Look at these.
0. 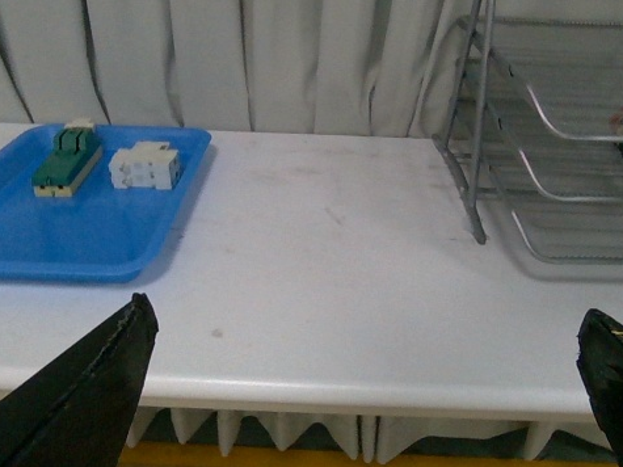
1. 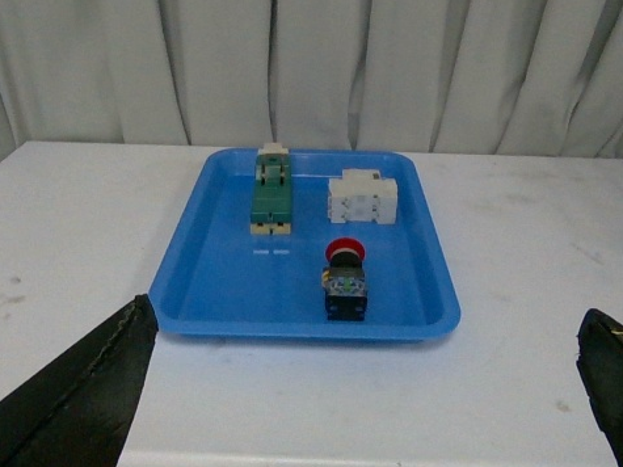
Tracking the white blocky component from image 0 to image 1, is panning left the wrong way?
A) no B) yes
B
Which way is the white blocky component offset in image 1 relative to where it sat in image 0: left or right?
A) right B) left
A
